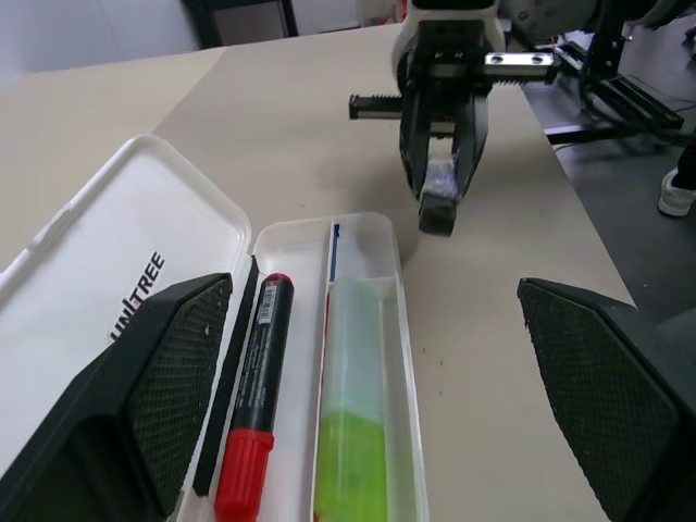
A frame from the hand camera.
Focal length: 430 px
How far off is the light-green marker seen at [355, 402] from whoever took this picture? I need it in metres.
about 0.18 metres
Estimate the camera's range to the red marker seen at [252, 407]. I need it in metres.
about 0.18 metres
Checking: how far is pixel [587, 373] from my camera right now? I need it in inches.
about 3 inches
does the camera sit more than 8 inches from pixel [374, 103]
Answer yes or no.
yes
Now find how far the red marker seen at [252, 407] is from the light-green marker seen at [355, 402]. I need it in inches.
about 2 inches
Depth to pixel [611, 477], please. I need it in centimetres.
about 7 centimetres
